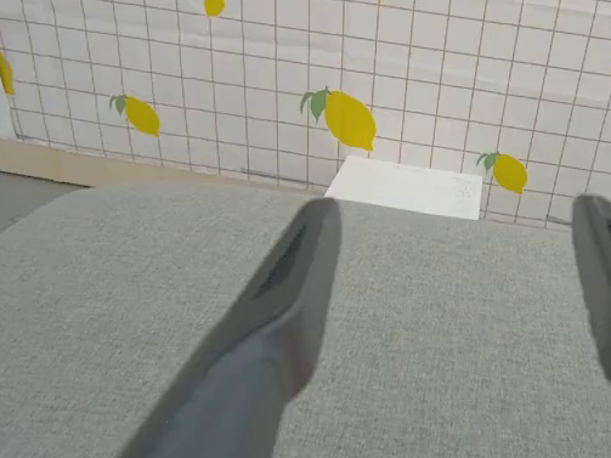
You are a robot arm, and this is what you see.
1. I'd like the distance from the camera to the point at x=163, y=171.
104.9 cm
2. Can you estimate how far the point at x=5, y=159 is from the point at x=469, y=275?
101.6 cm
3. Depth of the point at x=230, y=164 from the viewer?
100.4 cm
